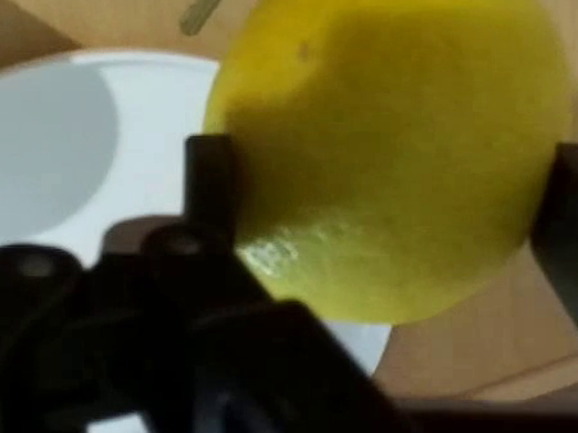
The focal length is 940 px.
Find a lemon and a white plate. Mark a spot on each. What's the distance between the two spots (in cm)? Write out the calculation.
Lemon: at (388, 95), depth ~ 14.7 cm
White plate: at (63, 130), depth ~ 37.1 cm
Gap in the image plane ~ 9.1 cm
Depth gap = 37.1 - 14.7 = 22.4 cm
Total distance = sqrt(gap in the image plane**2 + depth gap**2) = sqrt(9.1**2 + 22.4**2) = 24.2 cm
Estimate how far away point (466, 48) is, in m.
0.15
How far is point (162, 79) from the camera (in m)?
0.37
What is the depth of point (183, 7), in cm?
36.8
